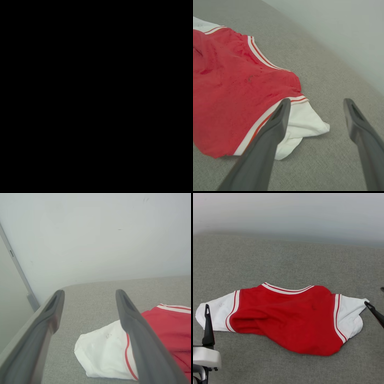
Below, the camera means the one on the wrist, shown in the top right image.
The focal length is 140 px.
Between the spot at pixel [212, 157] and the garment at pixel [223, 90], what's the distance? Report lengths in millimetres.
99 mm

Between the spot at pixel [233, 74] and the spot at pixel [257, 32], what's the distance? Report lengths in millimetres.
223 mm

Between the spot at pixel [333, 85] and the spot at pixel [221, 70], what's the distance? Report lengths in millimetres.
231 mm

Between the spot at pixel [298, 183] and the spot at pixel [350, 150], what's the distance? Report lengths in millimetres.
105 mm

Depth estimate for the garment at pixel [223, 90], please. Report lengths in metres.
0.224 m

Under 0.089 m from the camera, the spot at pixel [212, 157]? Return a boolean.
False

